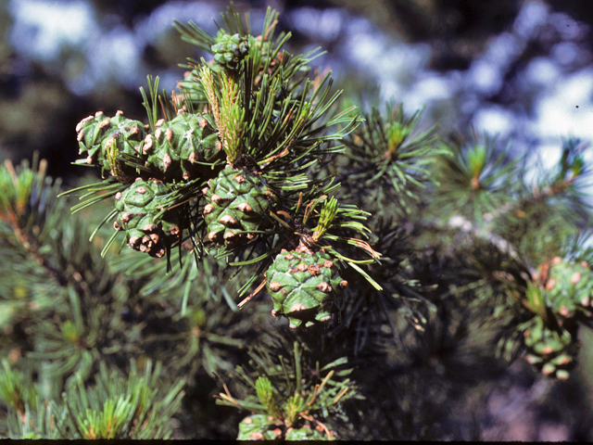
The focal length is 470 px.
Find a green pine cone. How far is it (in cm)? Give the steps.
Pixel: (304, 286)
Endpoints: (283, 249), (319, 321)
Span in the image = √((319 − 283)² + (321 − 249)²) = 80 px
Physical span ≈ 5.2 cm
Distance from the camera = focal length × physical span / span in the image = 470 × 5.2 / 80 = 30.6 cm
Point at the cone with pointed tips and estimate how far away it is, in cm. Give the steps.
Pixel: (234, 207)
Endpoints: (225, 244), (245, 171)
Span in the image = √((245 − 225)² + (244 − 171)²) = 76 px
Physical span ≈ 4.9 cm
Distance from the camera = focal length × physical span / span in the image = 470 × 4.9 / 76 = 30.3 cm
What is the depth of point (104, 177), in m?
0.35
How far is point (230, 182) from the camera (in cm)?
31.0
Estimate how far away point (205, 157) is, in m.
0.32
